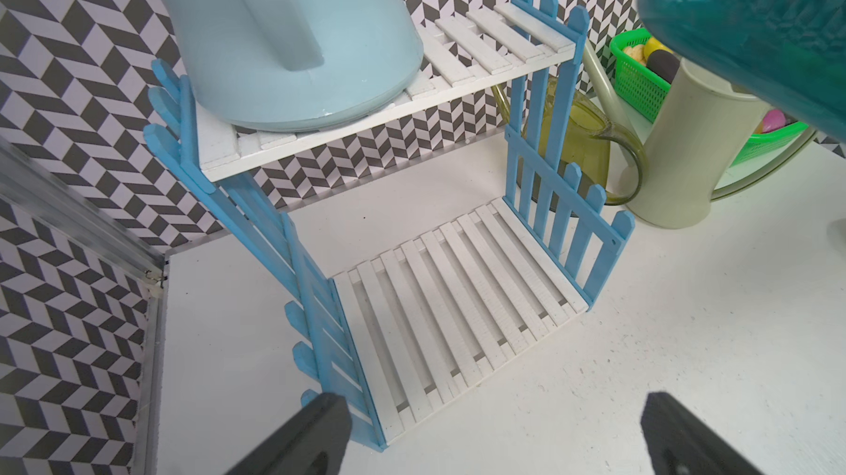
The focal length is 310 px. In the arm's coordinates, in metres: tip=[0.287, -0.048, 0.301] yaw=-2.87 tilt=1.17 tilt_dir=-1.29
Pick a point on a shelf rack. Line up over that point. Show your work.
Shelf rack: at (454, 309)
Spot straight below the gripper: (479, 466)
Error right in the image: about -0.028 m
Error up in the image: about 0.157 m
Image right, in the arm's axes = (cos(yaw), sin(yaw)) = (cos(-2.87), sin(-2.87)) = (-0.963, -0.268)
Image up, in the arm's axes = (-sin(yaw), cos(yaw)) = (0.268, -0.963)
Move = error right * image right + error up * image up = -0.028 * (-0.963, -0.268) + 0.157 * (0.268, -0.963) = (0.069, -0.144) m
New position = tip + move = (0.287, -0.048) + (0.069, -0.144) = (0.356, -0.192) m
Length of the move = sqrt(0.069^2 + (-0.144)^2) = 0.160 m
Lined up before the move (within 0.02 m)? 0.160 >= 0.02, so no
